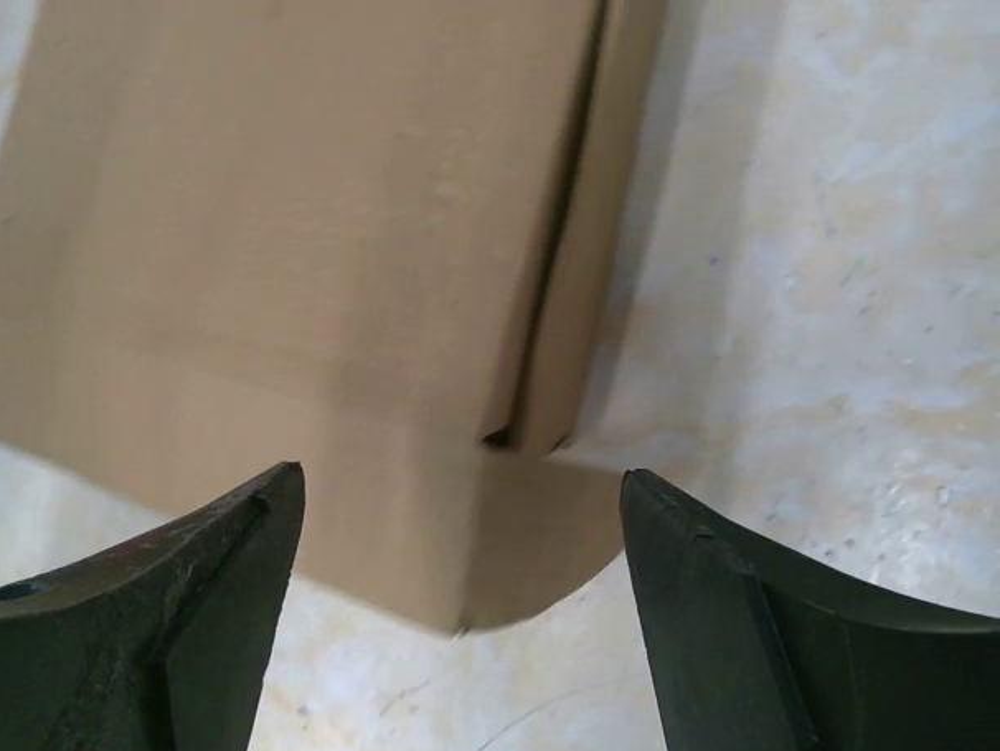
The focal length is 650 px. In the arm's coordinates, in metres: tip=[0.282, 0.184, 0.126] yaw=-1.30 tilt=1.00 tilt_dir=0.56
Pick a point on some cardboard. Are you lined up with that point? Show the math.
Cardboard: pixel (286, 230)
Going straight down, the gripper lands at: (521, 479)
Gap right in the picture ≈ -0.083 m
Gap up in the picture ≈ 0.083 m
Picture right, in the arm's axes = (cos(yaw), sin(yaw)) = (cos(-1.30), sin(-1.30)) = (0.267, -0.964)
Picture up, in the arm's axes = (-sin(yaw), cos(yaw)) = (0.964, 0.267)
Move = gap right × picture right + gap up × picture up = -0.083 × (0.267, -0.964) + 0.083 × (0.964, 0.267) = (0.058, 0.102) m
Goal = tip + move = (0.282, 0.184) + (0.058, 0.102) = (0.340, 0.286) m
Length of the move = √(0.058² + 0.102²) = 0.117 m
Lined up (within 0.02 m)? 0.117 ≥ 0.02, so no
